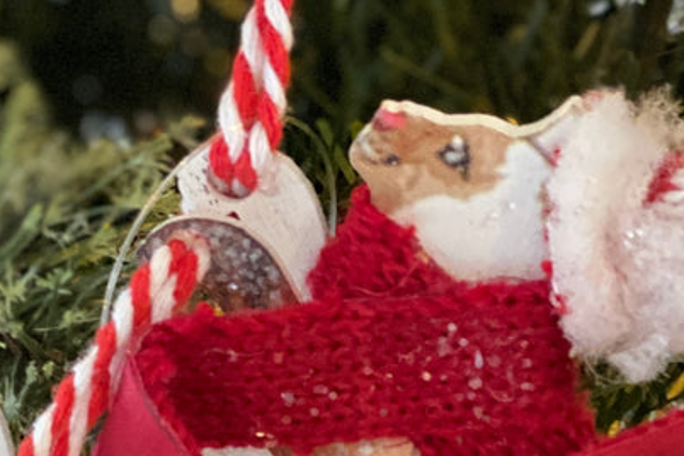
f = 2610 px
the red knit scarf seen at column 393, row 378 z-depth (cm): 21
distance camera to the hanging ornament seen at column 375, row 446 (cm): 22
